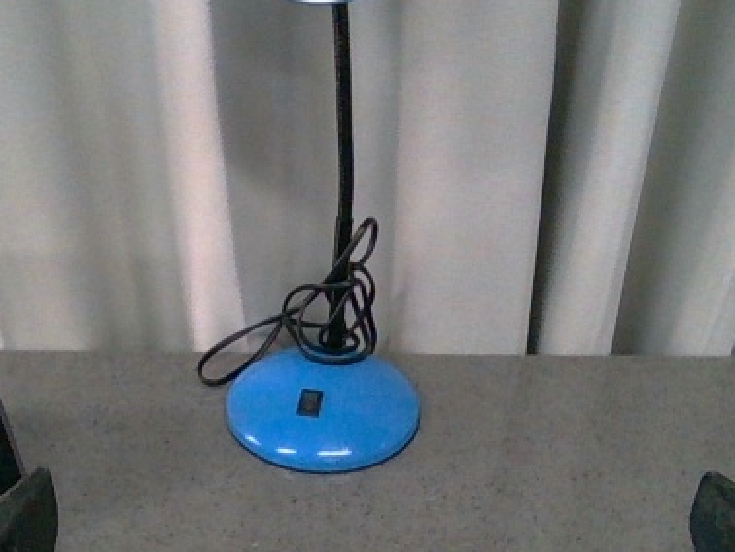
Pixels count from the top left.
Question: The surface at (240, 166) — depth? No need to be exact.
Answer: 0.55 m

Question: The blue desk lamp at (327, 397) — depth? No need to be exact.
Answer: 0.53 m

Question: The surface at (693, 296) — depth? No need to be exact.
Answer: 0.65 m

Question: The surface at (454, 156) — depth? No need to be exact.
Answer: 0.56 m

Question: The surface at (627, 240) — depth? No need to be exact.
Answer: 0.61 m

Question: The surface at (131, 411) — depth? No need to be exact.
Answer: 0.55 m

